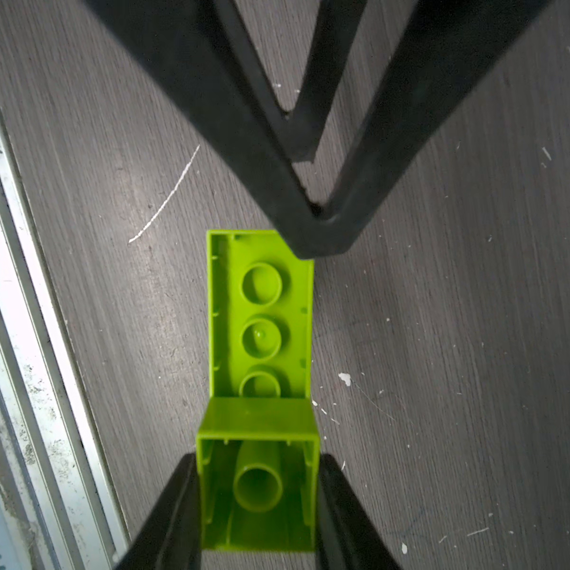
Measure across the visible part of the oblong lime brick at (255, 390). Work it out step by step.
Physical size ≈ 3.2 cm
Opposite edges: (209, 389), (310, 393)
Size in pixels = √((310 − 209)² + (393 − 389)²) = 101 px
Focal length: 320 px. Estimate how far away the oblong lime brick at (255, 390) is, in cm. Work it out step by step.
Depth = focal length × physical size ÷ size in pixels = 320 × 3.2 ÷ 101 = 10.1 cm
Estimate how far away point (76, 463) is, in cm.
24.7
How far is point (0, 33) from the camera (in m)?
0.210
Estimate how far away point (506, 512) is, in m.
0.238
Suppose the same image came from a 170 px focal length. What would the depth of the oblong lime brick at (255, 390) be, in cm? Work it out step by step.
Depth = focal length × physical size ÷ size in pixels = 170 × 3.2 ÷ 101 = 5.4 cm
